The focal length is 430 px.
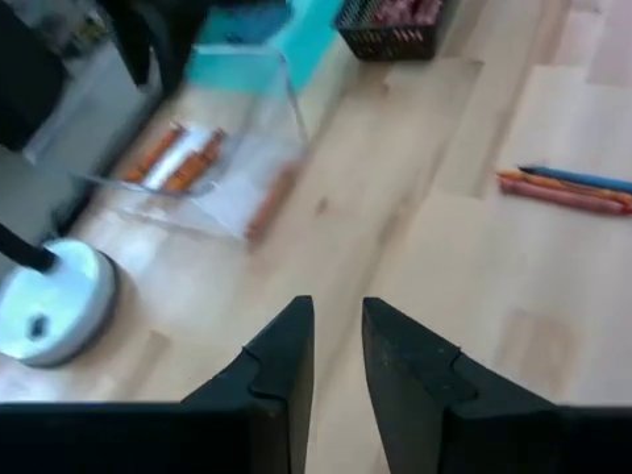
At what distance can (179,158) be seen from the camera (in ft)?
1.580

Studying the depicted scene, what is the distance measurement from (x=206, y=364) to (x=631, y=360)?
0.295 metres

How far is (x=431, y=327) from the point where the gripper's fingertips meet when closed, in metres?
0.217

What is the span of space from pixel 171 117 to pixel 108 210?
14.0 cm

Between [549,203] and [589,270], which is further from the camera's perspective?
[549,203]

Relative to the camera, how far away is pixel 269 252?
1.252 ft

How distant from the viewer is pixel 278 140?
44.9 centimetres

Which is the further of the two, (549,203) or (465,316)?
(549,203)

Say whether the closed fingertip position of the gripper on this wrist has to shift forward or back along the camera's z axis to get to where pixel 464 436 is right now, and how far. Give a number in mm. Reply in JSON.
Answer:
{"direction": "back", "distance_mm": 55}

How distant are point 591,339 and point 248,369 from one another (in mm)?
281

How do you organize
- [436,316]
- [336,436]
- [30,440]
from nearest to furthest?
1. [30,440]
2. [336,436]
3. [436,316]

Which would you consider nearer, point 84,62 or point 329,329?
point 329,329

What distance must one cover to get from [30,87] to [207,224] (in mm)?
2356

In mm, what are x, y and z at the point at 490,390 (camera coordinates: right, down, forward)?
(25, 22, 62)

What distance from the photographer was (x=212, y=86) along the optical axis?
0.525 metres

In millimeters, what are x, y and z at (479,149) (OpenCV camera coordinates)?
(140, -75, 369)

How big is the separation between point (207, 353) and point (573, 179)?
1.036 feet

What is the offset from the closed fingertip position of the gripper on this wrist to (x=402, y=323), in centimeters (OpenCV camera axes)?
(1.2, -0.2, -2.0)

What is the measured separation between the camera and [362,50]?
17.77 inches

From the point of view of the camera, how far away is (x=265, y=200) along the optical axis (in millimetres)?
414

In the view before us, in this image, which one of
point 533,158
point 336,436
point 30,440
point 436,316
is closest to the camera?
point 30,440

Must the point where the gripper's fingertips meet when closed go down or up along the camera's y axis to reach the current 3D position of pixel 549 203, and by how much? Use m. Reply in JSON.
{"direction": "up", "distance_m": 0.045}

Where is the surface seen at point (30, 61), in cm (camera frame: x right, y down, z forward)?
(-152.8, -94.2, 221.4)

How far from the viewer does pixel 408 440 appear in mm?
74

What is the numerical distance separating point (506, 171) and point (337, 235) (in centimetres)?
14.6

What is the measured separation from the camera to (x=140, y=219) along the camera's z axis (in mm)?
454

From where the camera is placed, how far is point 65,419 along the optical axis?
34mm
